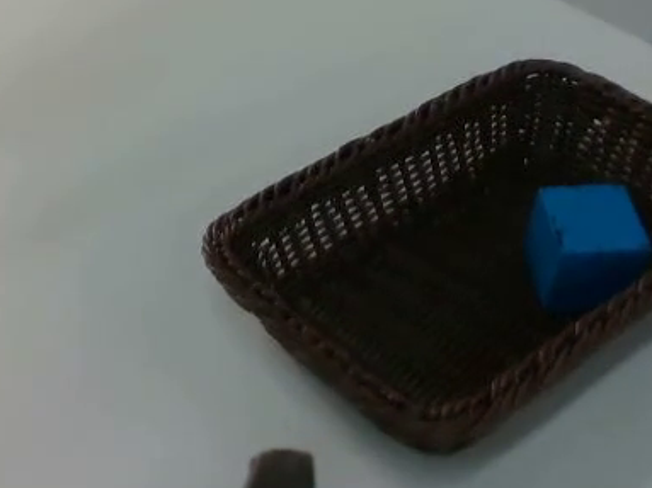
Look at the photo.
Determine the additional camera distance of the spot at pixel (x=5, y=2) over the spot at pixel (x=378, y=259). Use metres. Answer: 0.225
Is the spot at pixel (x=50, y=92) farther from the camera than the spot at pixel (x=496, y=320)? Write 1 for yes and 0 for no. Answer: 1
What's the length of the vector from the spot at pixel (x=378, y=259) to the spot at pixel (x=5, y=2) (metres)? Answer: 0.427
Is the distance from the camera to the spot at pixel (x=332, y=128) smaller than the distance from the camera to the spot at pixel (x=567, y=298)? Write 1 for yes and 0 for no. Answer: 0
